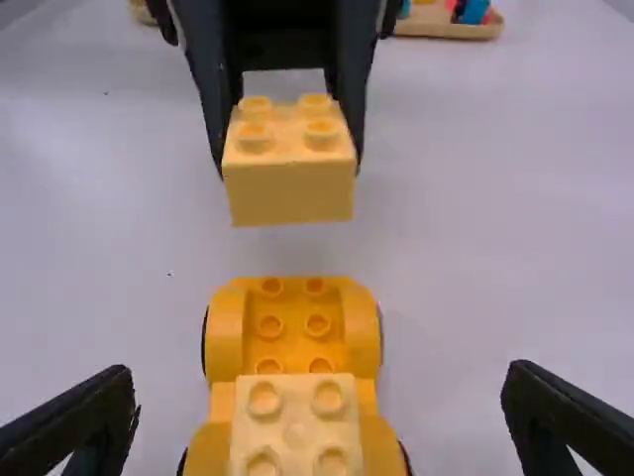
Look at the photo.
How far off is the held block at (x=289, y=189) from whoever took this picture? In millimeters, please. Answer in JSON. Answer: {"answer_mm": 98}
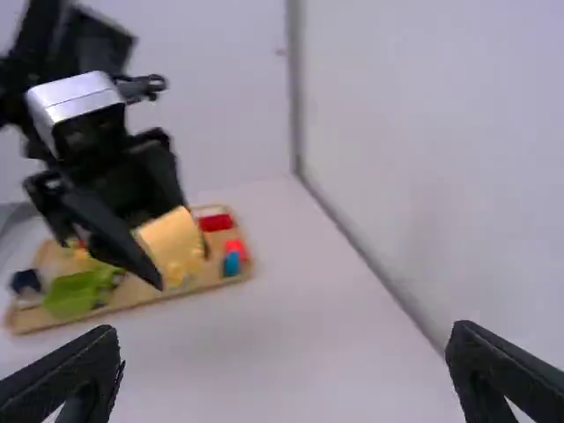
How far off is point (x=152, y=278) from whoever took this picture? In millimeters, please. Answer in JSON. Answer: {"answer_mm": 218}
